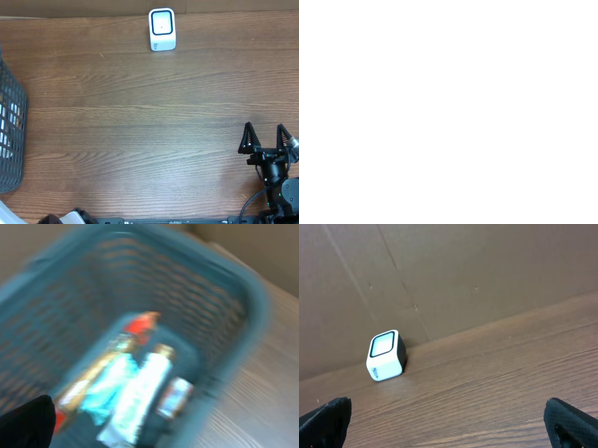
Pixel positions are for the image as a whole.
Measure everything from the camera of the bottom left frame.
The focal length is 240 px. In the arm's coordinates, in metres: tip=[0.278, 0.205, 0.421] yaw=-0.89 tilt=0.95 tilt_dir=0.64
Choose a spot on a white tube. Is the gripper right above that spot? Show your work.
White tube: pixel (145, 392)
Where the gripper would land: (162, 444)
Gap right in the picture: about -0.038 m
Gap up in the picture: about 0.090 m
Picture right, in the arm's axes = (cos(yaw), sin(yaw)) = (cos(-0.89), sin(-0.89)) = (0.629, -0.777)
Picture up, in the arm's axes = (-sin(yaw), cos(yaw)) = (0.777, 0.629)
Move = gap right * picture right + gap up * picture up = -0.038 * (0.629, -0.777) + 0.090 * (0.777, 0.629) = (0.046, 0.086) m
New position = tip + move = (0.278, 0.205) + (0.046, 0.086) = (0.324, 0.291) m
Distance to move = sqrt(0.046^2 + 0.086^2) = 0.098 m
Lined up (within 0.02 m)? 0.098 >= 0.02, so no
